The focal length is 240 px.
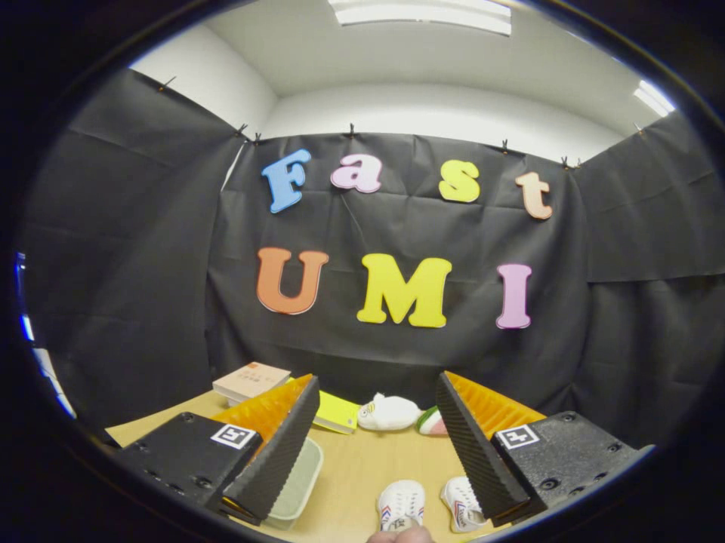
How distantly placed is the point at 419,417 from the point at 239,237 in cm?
106.5

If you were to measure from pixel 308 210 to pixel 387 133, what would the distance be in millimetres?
584

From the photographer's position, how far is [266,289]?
953 mm

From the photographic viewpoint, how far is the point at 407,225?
0.912 meters

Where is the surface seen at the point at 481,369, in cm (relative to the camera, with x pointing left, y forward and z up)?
(-45.7, 79.4, -43.8)

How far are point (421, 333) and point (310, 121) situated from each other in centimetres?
141.6

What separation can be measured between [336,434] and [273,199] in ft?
3.542

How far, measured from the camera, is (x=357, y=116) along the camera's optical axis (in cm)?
108.9

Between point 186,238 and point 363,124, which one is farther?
point 363,124

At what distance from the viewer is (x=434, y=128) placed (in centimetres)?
100.3

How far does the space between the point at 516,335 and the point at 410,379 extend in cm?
46.9

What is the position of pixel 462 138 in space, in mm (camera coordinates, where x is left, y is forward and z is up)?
(-484, 970, 779)

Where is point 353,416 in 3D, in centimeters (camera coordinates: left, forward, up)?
(3.8, 59.7, -49.1)

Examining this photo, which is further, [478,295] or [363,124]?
[363,124]

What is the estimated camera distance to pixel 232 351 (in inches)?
36.69

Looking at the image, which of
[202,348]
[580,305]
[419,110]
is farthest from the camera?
[419,110]

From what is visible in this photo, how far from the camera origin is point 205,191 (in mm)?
945

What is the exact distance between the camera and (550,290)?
2.595ft

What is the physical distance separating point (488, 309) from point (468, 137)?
96.8 cm

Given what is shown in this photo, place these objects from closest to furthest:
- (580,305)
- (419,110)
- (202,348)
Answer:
(580,305)
(202,348)
(419,110)

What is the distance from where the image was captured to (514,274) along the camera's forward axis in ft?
2.703

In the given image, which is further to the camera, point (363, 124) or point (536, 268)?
point (363, 124)

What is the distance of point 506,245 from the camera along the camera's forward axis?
0.855 metres
